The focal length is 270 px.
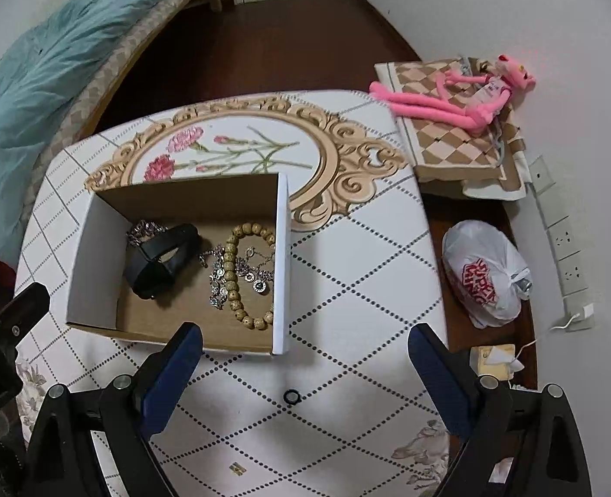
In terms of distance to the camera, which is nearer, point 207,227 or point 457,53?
point 207,227

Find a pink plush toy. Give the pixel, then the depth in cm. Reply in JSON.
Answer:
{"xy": [458, 95], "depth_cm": 61.2}

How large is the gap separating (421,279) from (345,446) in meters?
0.160

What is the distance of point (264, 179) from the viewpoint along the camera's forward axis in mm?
184

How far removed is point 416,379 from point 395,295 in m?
0.076

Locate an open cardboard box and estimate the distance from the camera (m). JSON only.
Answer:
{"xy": [282, 260], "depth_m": 0.157}

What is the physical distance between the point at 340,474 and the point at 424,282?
7.37 inches

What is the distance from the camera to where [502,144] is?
539 millimetres

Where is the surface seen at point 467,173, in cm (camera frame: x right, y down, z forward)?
(38.0, -17.7, 52.8)

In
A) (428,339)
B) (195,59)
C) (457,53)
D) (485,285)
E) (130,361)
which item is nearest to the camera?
(428,339)

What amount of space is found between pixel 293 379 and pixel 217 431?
84 millimetres

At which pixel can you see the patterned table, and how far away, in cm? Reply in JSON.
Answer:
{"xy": [362, 285], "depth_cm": 22.2}

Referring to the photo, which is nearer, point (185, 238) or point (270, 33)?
point (185, 238)

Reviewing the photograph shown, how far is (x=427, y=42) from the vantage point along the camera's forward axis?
0.820m

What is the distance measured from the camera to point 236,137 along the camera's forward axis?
0.921 ft

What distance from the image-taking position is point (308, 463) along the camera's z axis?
170 mm

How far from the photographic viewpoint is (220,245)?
233 mm

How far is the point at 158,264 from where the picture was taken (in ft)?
0.665

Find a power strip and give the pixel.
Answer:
(562, 242)

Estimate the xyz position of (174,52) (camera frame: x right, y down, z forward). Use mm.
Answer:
(-779, -1165, 1128)

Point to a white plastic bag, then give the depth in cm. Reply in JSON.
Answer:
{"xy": [485, 272], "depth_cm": 49.1}

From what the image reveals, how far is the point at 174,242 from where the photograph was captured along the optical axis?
0.644 ft

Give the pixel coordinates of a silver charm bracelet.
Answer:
(259, 275)
